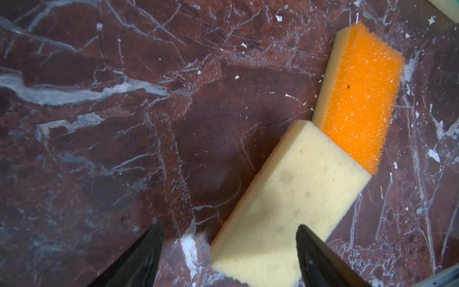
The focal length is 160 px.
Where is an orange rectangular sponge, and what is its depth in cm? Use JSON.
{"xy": [359, 89], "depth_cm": 14.2}
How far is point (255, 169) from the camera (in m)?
0.139
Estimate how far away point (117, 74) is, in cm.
10.9
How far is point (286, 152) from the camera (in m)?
0.106
